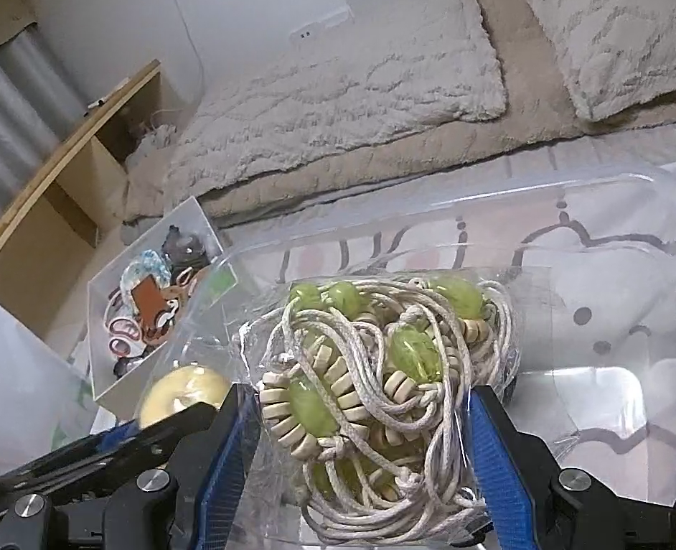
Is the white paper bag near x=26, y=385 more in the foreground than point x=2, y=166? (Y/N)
Y
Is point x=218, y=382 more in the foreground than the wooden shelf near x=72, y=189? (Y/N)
Y
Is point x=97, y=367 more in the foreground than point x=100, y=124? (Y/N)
Y
